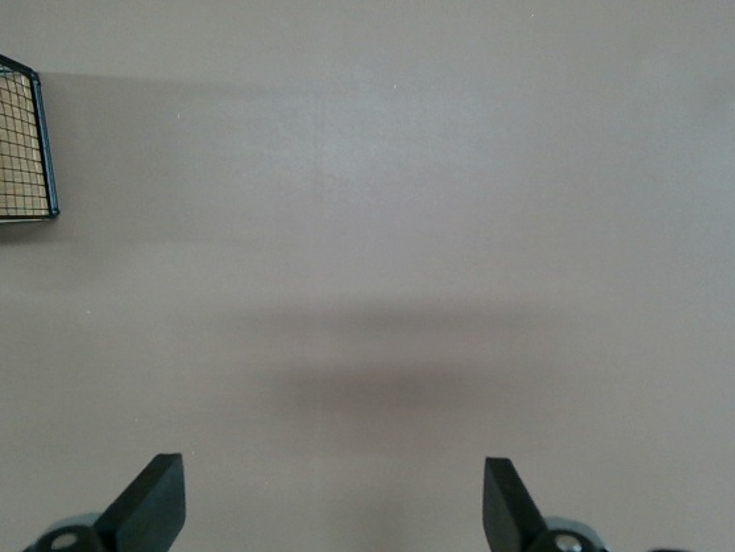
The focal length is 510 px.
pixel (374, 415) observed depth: 23.8 in
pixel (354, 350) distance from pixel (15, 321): 15.5 in
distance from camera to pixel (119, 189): 22.5 in
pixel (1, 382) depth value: 23.6 in
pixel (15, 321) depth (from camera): 23.2 in
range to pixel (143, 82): 21.9 in
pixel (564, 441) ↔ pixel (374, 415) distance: 9.1 in
